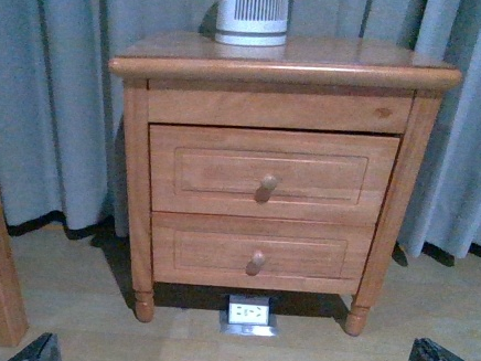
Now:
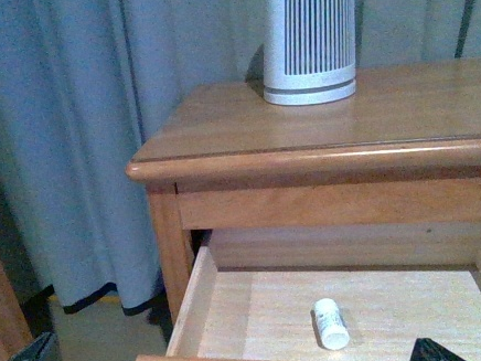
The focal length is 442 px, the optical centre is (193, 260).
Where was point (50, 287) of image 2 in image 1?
out of view
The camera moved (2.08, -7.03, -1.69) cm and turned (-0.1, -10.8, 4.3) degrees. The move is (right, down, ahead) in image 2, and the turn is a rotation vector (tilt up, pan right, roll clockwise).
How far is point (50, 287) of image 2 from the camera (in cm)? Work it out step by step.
Match in image 1: out of view, so can't triangulate
Depth ≈ 115.4 cm
